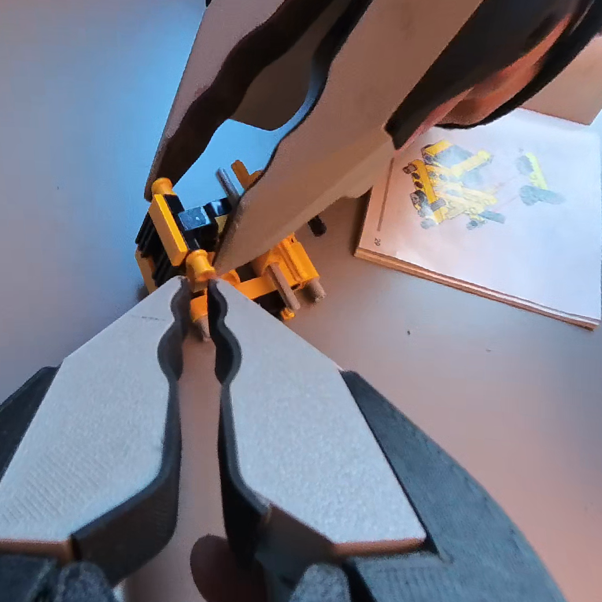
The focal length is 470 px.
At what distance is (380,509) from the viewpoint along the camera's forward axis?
0.071 metres

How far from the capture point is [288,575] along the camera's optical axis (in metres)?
0.070

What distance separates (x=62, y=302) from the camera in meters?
0.166

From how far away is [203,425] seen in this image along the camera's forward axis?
160 millimetres

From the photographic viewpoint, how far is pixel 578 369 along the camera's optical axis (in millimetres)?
211

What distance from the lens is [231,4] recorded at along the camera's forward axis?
5.86 inches

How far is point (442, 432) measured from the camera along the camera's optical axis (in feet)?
0.601

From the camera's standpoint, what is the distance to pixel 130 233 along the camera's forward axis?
0.189 m

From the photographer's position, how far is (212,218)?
0.153 metres

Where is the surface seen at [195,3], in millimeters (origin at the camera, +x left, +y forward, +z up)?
(66, 270, 170)
